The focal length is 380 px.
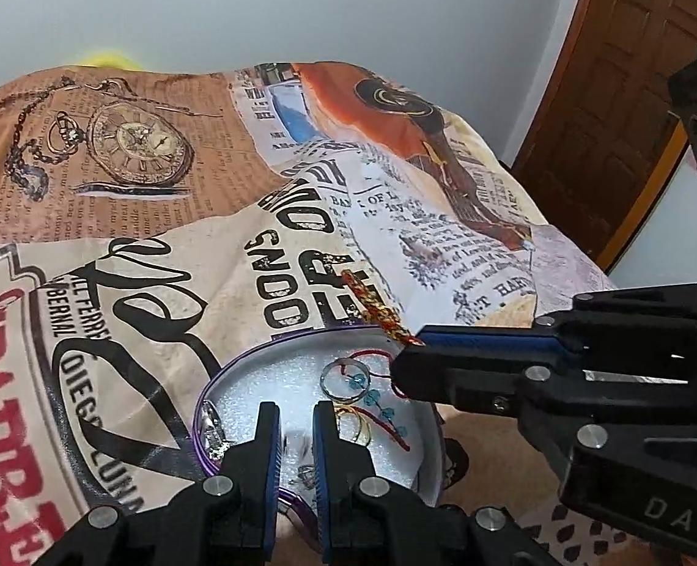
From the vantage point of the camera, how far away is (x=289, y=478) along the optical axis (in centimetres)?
12.4

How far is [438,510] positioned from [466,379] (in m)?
0.040

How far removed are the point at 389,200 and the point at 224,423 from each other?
9.06 inches

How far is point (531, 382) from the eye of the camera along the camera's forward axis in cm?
8.5

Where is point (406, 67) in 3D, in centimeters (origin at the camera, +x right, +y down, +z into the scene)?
(27.0, -91.9, 140.6)

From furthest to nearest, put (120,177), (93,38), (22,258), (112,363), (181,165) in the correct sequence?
(93,38), (181,165), (120,177), (22,258), (112,363)

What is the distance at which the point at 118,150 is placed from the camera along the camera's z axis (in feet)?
1.077

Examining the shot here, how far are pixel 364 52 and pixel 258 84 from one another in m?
0.902

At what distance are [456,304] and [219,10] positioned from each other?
121.5cm

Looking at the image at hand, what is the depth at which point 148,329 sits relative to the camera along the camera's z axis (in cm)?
17.3

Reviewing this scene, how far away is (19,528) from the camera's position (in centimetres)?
7.8

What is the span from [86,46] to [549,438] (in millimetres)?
1321

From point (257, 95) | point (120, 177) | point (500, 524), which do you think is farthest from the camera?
point (257, 95)

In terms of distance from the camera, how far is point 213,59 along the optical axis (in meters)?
1.038

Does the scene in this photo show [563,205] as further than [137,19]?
Yes

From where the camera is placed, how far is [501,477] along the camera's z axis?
142mm

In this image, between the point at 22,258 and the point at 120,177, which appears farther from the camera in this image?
the point at 120,177

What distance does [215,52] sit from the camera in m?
1.025

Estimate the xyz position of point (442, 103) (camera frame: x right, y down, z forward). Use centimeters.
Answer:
(47.0, -86.6, 163.3)

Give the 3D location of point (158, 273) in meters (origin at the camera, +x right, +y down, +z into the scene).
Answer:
(-0.124, -0.008, 0.225)

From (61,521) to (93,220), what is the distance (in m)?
0.271

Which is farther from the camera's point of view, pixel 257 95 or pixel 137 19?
pixel 137 19

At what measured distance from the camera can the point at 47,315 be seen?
0.154m
